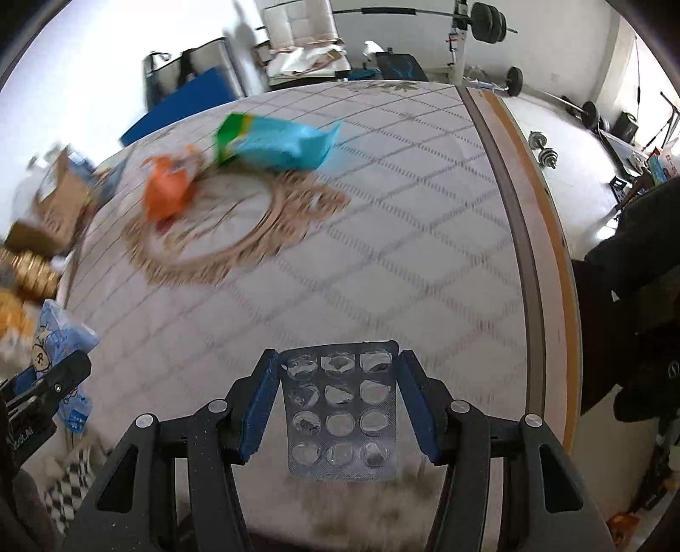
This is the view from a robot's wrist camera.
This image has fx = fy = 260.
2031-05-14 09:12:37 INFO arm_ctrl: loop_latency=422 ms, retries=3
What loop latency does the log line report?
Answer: 422 ms
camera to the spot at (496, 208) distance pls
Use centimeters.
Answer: 22.6 cm
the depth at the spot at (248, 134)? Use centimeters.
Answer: 30.4 cm
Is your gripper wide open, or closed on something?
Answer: Closed on something
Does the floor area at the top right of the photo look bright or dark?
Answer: It looks bright, with light reflecting off the pale floor.
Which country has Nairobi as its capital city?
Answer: Kenya
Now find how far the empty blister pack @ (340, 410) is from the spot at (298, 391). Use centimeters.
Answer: 2.0 cm
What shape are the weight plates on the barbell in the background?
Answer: Round
